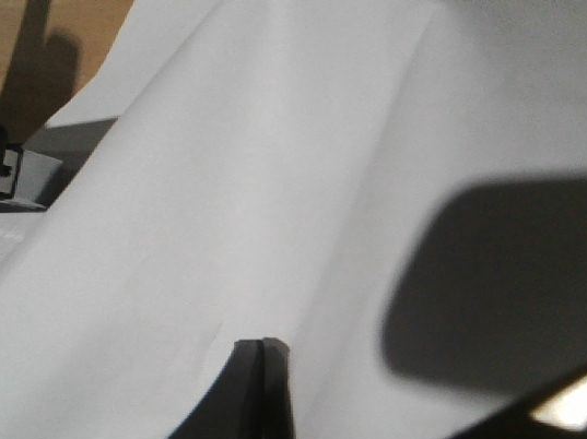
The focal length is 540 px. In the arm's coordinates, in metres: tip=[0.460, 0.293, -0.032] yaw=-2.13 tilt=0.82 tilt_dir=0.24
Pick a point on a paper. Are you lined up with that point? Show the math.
Paper: at (202, 165)
Going straight down, the gripper lands at: (279, 382)
Error right in the picture: about -0.041 m
Error up in the picture: about 0.062 m
Picture right, in the arm's axes = (cos(yaw), sin(yaw)) = (cos(-2.13), sin(-2.13)) = (-0.531, -0.848)
Picture up, in the arm's axes = (-sin(yaw), cos(yaw)) = (0.848, -0.531)
Move = error right * picture right + error up * picture up = -0.041 * (-0.531, -0.848) + 0.062 * (0.848, -0.531) = (0.074, 0.002) m
Goal = tip + move = (0.460, 0.293) + (0.074, 0.002) = (0.534, 0.295) m
Distance to move = sqrt(0.074^2 + 0.002^2) = 0.074 m
Lined up (within 0.02 m)? 0.074 >= 0.02, so no
